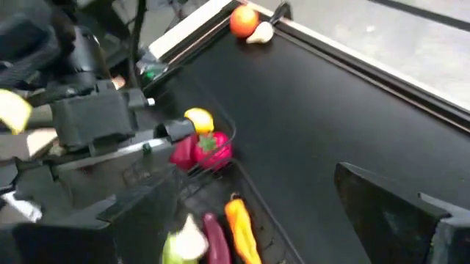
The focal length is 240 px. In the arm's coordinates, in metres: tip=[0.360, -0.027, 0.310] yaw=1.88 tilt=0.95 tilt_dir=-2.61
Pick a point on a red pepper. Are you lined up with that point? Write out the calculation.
Red pepper: at (214, 139)
Spot straight below the gripper: (308, 248)
Offset right in the image ≈ -0.136 m
Offset up in the image ≈ 0.179 m
Image right, in the arm's axes = (cos(yaw), sin(yaw)) = (cos(1.88), sin(1.88)) = (-0.304, 0.953)
Image up, in the arm's axes = (-sin(yaw), cos(yaw)) = (-0.953, -0.304)
Move = offset right × image right + offset up × image up = -0.136 × (-0.304, 0.953) + 0.179 × (-0.953, -0.304) = (-0.129, -0.184) m
New position = tip + move = (0.360, -0.027) + (-0.129, -0.184) = (0.231, -0.211) m
Distance to move = √((-0.129)² + (-0.184)²) = 0.225 m
Lined up (within 0.02 m)? 0.225 ≥ 0.02, so no
